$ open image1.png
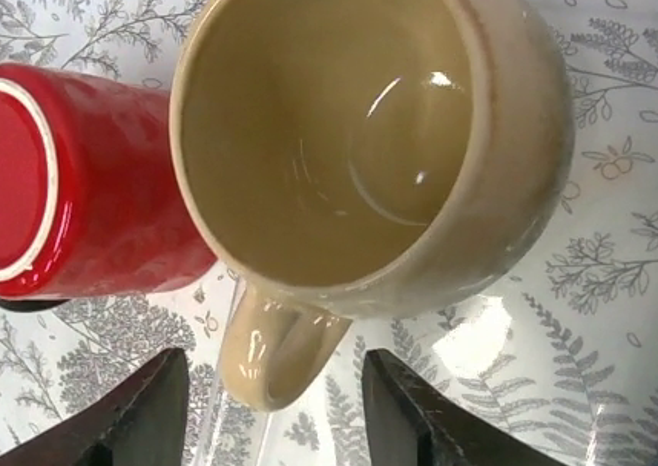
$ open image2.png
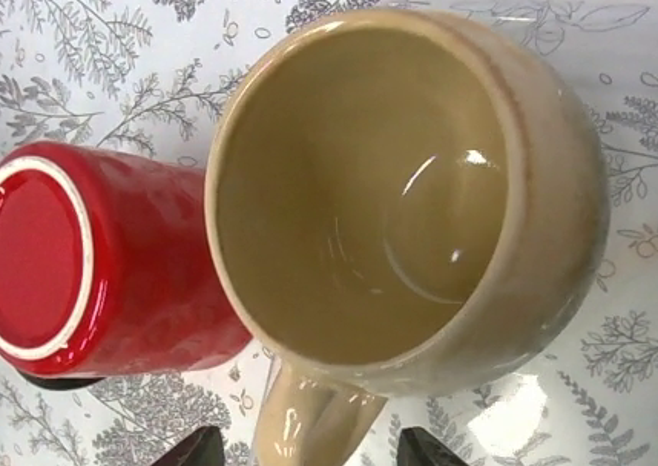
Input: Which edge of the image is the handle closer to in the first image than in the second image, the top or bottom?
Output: Top.
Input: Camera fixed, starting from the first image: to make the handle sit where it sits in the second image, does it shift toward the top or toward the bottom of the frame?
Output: Toward the bottom.
